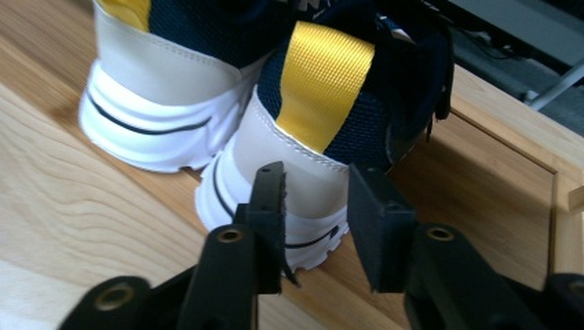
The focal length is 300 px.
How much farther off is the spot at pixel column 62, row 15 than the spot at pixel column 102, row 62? 7.6 cm
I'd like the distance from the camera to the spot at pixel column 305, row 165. 9.5 cm
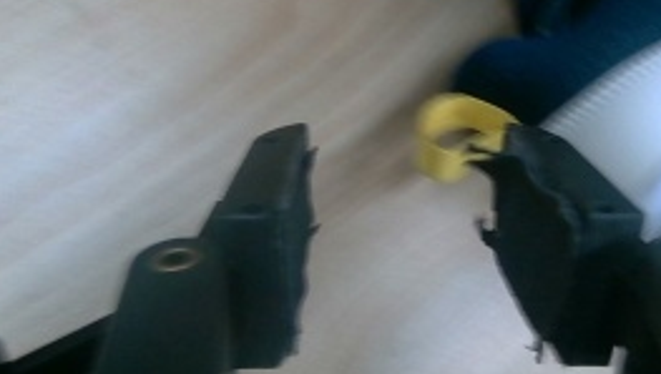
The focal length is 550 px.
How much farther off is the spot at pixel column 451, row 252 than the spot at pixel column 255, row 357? 11.1 cm
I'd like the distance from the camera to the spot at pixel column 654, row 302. 6.8 cm
